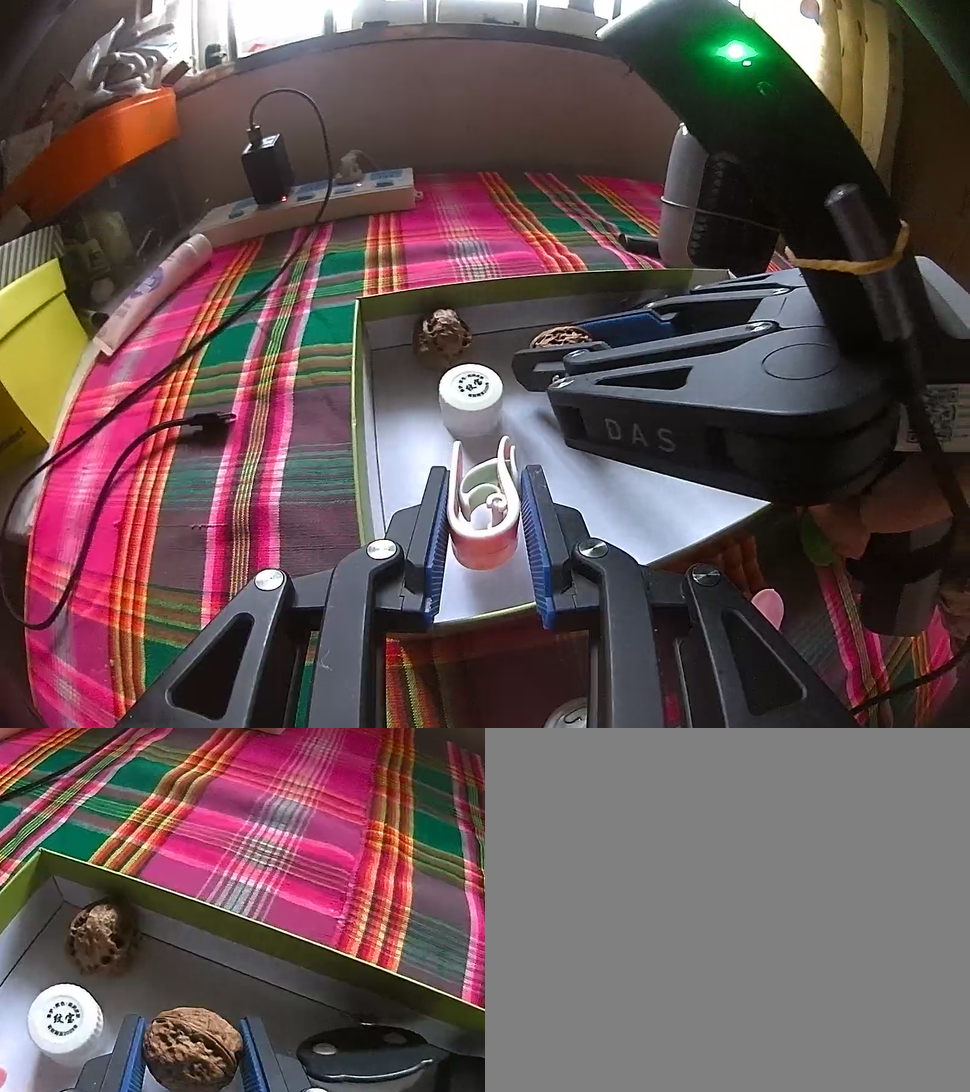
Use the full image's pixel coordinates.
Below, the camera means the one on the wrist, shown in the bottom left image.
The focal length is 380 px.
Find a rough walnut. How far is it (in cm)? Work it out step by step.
Location: (101, 937)
Edge pixels: (98, 899), (106, 973)
Size in pixels = √((106 - 98)² + (973 - 899)²) = 74 px
Actual size ≈ 2.7 cm
Distance = focal length × actual size / size in pixels = 380 × 2.7 / 74 = 13.9 cm
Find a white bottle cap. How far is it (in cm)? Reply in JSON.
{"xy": [66, 1022], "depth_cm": 12.2}
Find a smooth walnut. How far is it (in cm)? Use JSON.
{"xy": [192, 1049], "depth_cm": 10.2}
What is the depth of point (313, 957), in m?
0.121
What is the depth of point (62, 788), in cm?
23.6
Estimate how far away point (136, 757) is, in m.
0.249
